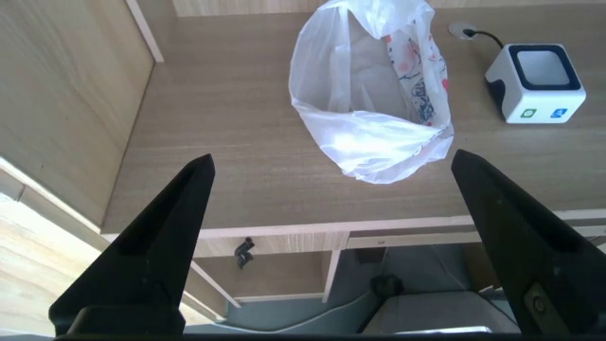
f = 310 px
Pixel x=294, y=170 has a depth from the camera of forty-three centimetres.
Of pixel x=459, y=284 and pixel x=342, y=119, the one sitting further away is pixel x=459, y=284.
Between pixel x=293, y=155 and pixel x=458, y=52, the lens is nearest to pixel x=293, y=155.
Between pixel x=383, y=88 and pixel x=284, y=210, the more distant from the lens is pixel x=383, y=88.
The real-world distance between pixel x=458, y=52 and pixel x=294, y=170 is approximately forty centimetres.
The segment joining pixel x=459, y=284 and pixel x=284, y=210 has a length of eighty-eight centimetres.
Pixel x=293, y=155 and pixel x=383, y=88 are twenty centimetres apart.
